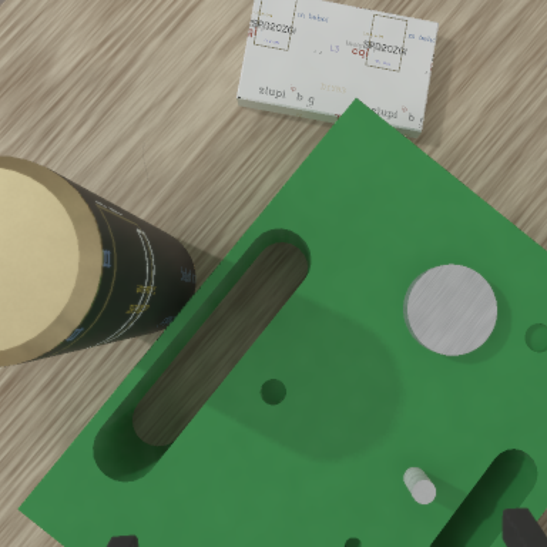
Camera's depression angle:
86 deg
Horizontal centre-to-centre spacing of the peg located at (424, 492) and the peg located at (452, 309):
7 centimeters
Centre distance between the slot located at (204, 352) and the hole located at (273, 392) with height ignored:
3 centimeters
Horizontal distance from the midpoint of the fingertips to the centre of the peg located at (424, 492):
5 centimeters
